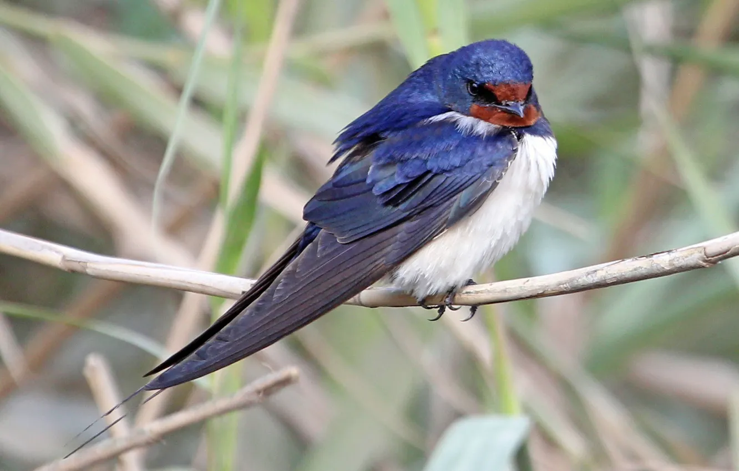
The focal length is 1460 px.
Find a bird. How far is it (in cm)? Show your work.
Position in the image: (403, 201)
Edge pixels: (140, 390), (533, 89)
Span in pixels = √((533 - 140)² + (390 - 89)²) = 495 px
True span ≈ 13.7 cm
Distance = focal length × true span / span in pixels = 1460 × 13.7 / 495 = 40.4 cm
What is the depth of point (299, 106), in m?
0.48
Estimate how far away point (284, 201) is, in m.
0.48
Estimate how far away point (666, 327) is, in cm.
52.2
